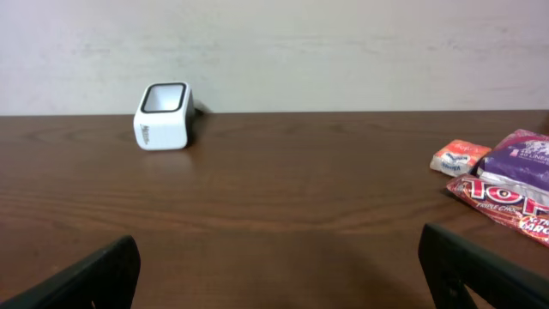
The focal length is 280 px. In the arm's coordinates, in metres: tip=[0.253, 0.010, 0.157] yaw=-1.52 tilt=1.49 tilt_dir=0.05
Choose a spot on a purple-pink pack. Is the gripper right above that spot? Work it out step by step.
Purple-pink pack: pixel (513, 167)
Going straight down, the gripper lands: below the picture
Error right in the picture ~ 0.282 m
Error up in the picture ~ 0.215 m
Picture right, in the arm's axes = (cos(yaw), sin(yaw)) = (cos(-1.52), sin(-1.52)) = (0.051, -0.999)
Picture up, in the arm's axes = (-sin(yaw), cos(yaw)) = (0.999, 0.051)
Move = error right * picture right + error up * picture up = 0.282 * (0.051, -0.999) + 0.215 * (0.999, 0.051) = (0.229, -0.271) m
Target = tip + move = (0.253, 0.010) + (0.229, -0.271) = (0.482, -0.261) m
Length of the move = sqrt(0.229**2 + (-0.271)**2) = 0.355 m
Lined up (within 0.02 m)? 0.355 >= 0.02, so no
